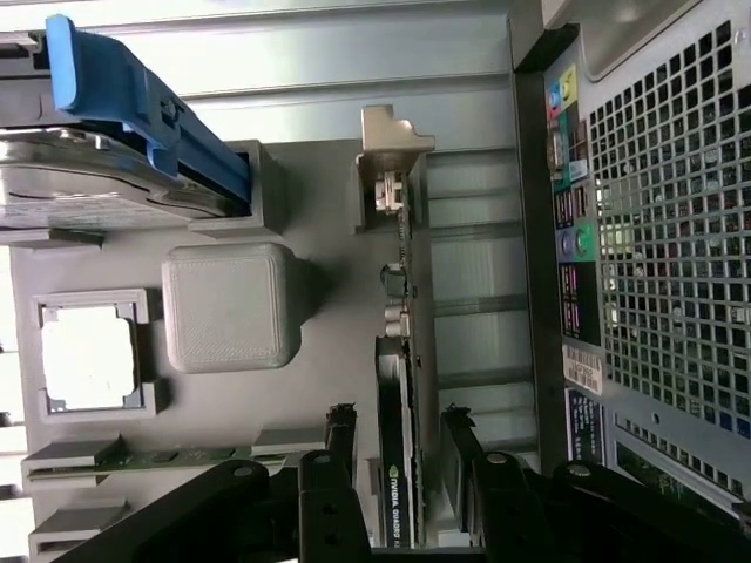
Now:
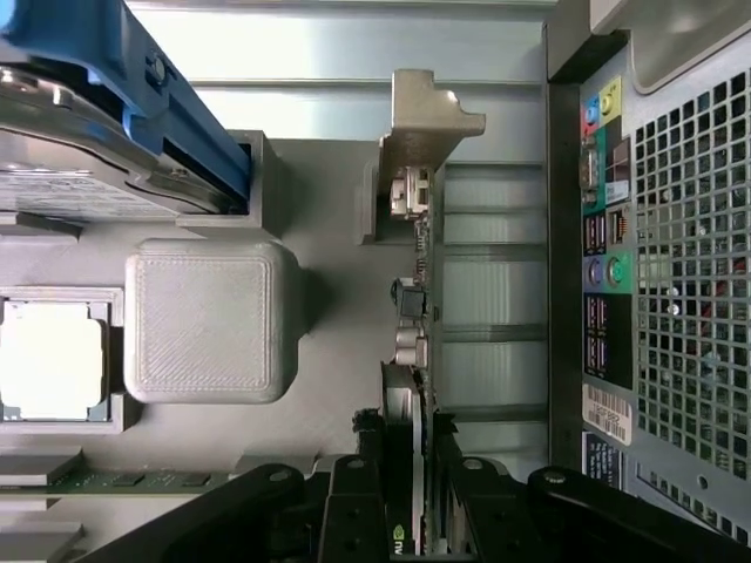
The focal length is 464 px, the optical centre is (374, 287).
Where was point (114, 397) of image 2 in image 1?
[145, 385]
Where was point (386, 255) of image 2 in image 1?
[378, 241]
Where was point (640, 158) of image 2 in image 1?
[594, 139]
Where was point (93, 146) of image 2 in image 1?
[123, 175]
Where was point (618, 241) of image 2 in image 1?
[583, 214]
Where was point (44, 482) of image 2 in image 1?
[91, 463]
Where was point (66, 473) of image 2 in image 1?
[109, 454]
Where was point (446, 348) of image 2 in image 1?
[438, 322]
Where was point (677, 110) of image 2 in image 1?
[620, 96]
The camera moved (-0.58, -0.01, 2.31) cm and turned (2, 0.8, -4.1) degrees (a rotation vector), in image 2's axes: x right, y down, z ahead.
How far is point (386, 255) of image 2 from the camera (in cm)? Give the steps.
Same point in image 1: (378, 241)
Lens distortion: small
Without the rotation = (378, 241) rotated by (-2, -0.8, 4.1) degrees = (374, 257)
Disparity in x = 374 - 386 = -12 px
Pixels from centre = 374 - 374 = 0 px
Depth = (focal length * move right - pixels from centre * move ahead) / disparity = (464 * (-0.58) - 0 * 2.31) / (-12) = (-269.12 - 0) / (-12) = -269.12 / (-12) = 22.4 cm
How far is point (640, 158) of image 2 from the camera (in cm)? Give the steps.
Same point in image 1: (594, 139)
Lens distortion: small
Without the rotation = (594, 139) rotated by (-2, -0.8, 4.1) degrees = (593, 173)
Disparity in x = 593 - 640 = -47 px
Pixels from centre = 593 - 374 = 219 px
Depth = (focal length * move right - pixels from centre * move ahead) / disparity = (464 * (-0.58) - 219 * 2.31) / (-47) = (-269.12 - 505.89) / (-47) = -775.01 / (-47) = 16.5 cm
